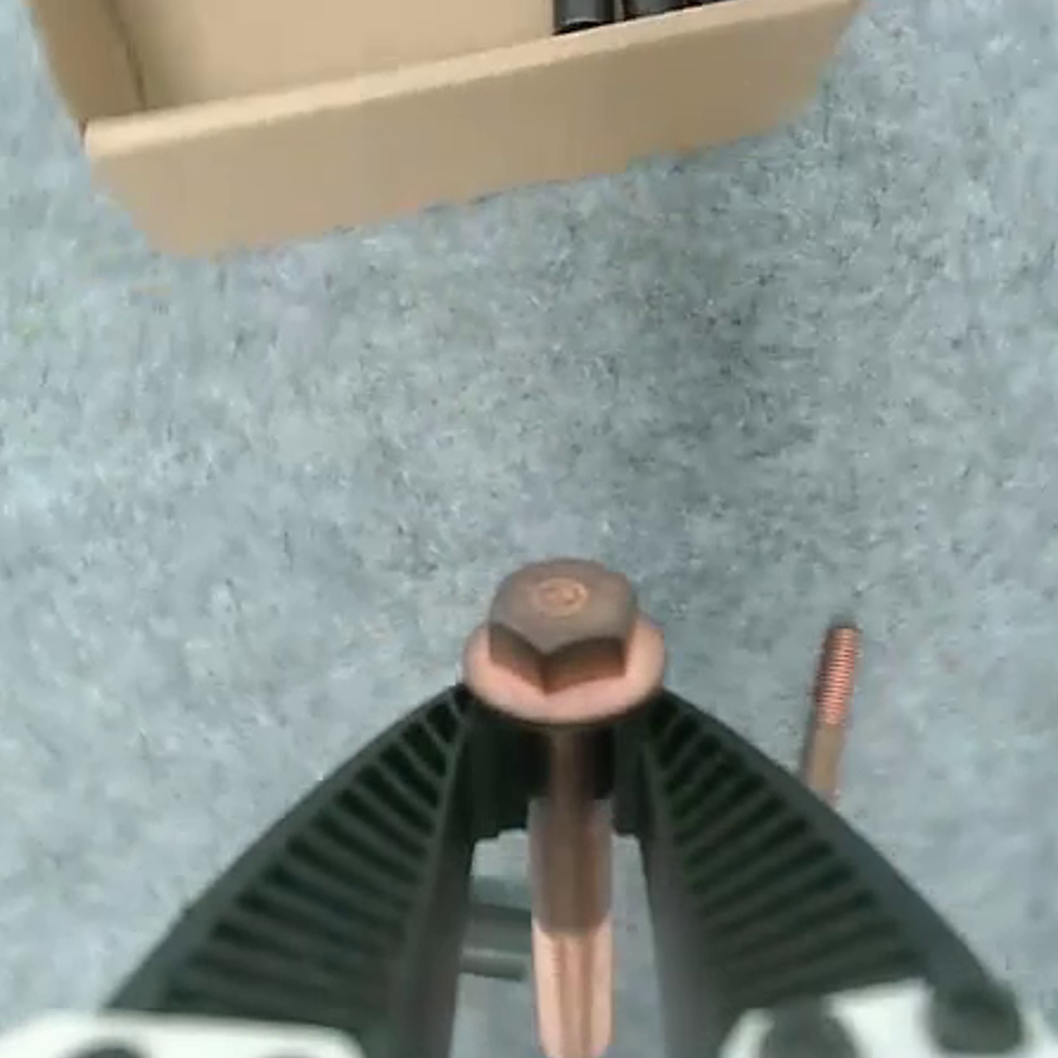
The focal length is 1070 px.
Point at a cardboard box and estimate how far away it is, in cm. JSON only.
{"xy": [338, 41], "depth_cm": 31.7}
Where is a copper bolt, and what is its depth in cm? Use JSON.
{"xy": [565, 655], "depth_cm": 11.4}
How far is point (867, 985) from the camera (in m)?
0.080
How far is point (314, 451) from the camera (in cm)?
30.2
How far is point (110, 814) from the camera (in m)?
0.284
